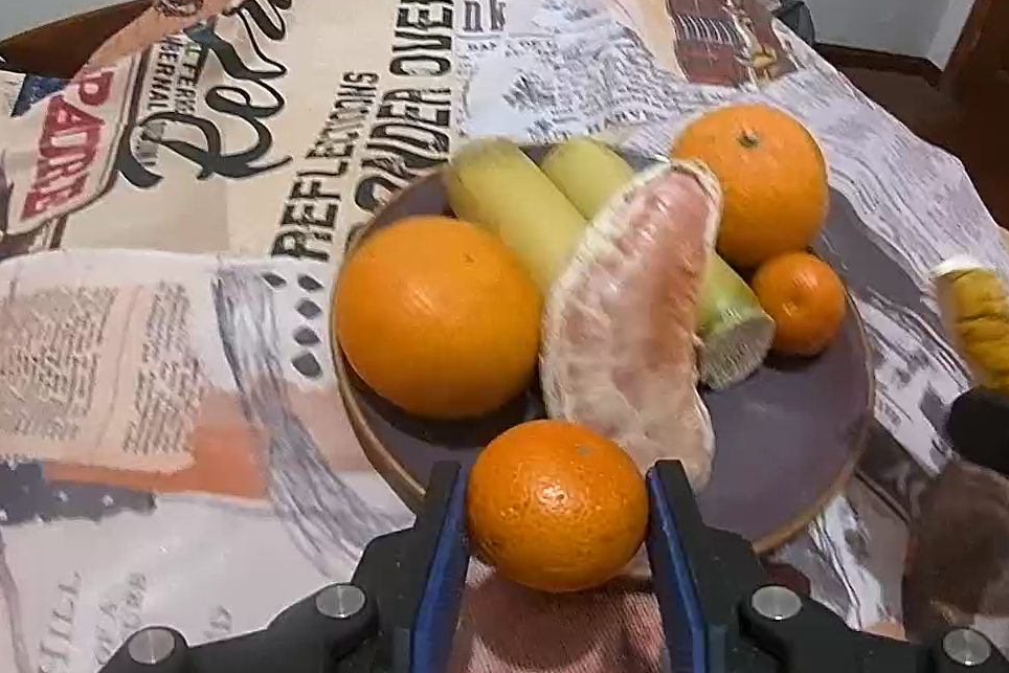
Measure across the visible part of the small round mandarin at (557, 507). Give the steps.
Real size ≈ 3.1 cm
Opposite edges: (552, 594), (563, 421)
Apparent size = √((563 - 552)² + (594 - 421)²) = 173 px
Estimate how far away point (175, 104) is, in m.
0.326
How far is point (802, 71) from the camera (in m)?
0.442
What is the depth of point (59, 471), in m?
0.151
